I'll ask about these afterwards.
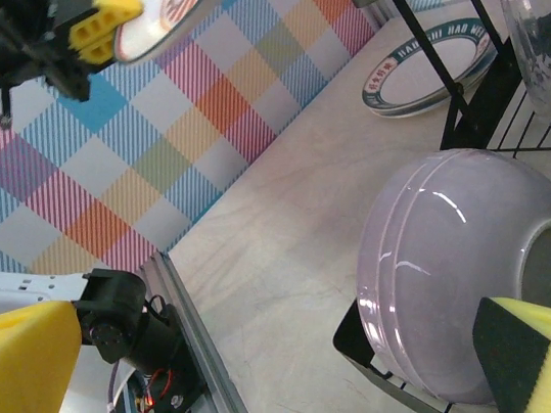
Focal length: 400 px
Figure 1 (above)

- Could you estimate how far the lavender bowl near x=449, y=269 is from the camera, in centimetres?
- about 19.5 cm
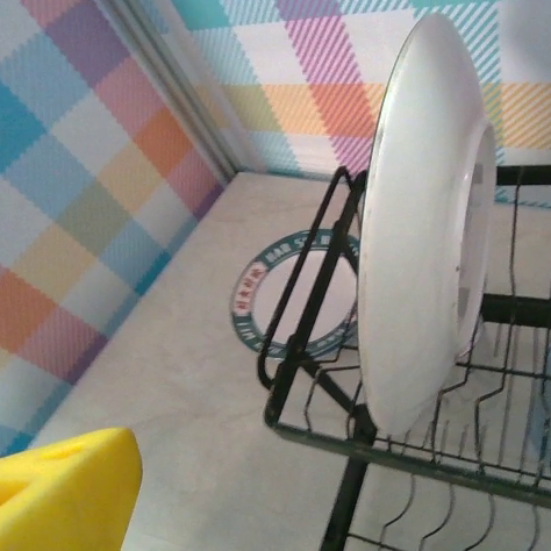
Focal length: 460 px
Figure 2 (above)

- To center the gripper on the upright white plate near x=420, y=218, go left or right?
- right
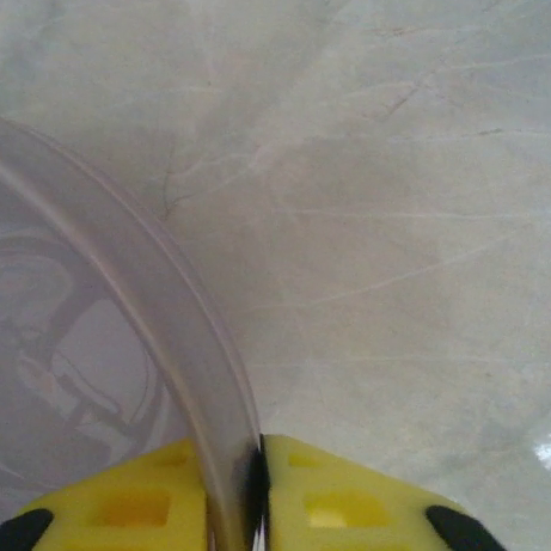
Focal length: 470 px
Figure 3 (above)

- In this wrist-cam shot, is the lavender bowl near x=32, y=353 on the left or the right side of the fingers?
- left
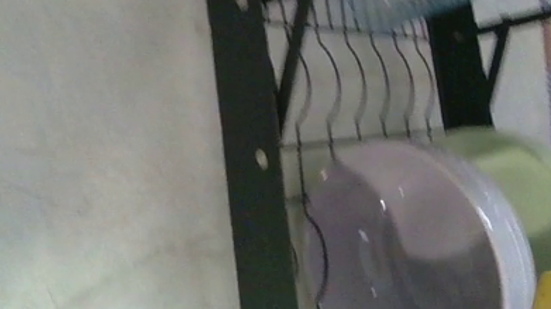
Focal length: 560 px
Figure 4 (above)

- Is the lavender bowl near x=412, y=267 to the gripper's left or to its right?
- right
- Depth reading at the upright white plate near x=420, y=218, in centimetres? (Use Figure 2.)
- about 16.4 cm
